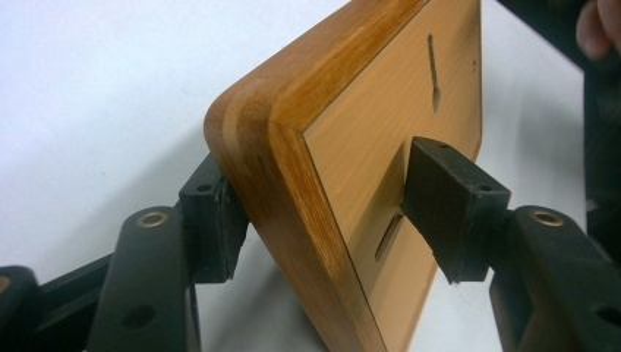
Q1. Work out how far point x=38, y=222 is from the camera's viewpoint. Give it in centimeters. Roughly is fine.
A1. I'd estimate 11cm.

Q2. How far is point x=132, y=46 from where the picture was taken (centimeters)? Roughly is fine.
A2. Maybe 16cm.

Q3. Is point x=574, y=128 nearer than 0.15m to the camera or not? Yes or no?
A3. no

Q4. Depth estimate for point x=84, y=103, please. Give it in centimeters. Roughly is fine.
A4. It's 14cm away.

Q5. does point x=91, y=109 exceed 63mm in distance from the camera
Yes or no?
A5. yes

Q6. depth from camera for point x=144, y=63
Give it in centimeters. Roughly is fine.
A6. About 16cm from the camera.

